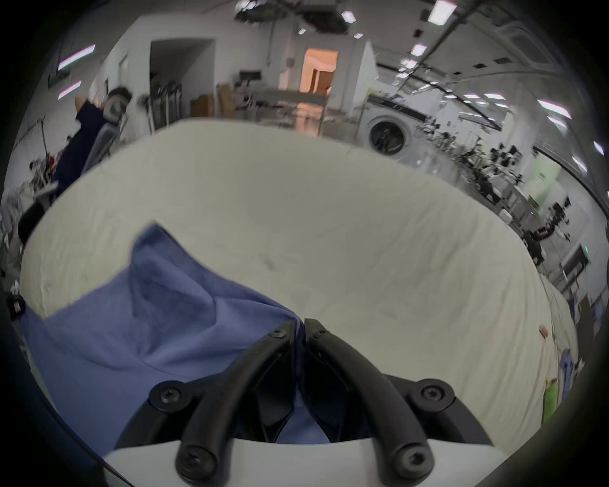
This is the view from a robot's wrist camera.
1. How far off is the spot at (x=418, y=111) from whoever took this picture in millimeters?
1094 millimeters
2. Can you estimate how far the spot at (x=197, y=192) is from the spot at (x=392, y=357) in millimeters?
390 millimeters
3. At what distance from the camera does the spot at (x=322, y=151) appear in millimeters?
487 millimeters
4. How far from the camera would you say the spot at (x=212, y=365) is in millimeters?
156 millimeters
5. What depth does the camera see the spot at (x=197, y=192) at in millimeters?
290 millimeters
